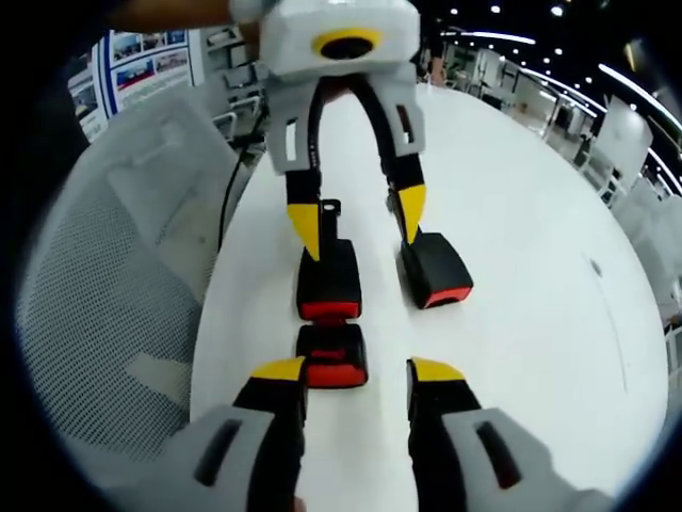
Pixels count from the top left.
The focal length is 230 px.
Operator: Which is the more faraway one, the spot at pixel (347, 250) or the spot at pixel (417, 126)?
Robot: The spot at pixel (347, 250) is the farther one.
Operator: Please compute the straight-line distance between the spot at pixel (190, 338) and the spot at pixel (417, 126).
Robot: Close to 10.4 inches.
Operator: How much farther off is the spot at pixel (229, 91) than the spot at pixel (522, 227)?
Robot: About 50.2 inches.
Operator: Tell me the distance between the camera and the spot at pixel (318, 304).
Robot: Its depth is about 6.4 inches.
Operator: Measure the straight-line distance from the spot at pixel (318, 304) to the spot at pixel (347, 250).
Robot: Somewhere around 2.3 inches.
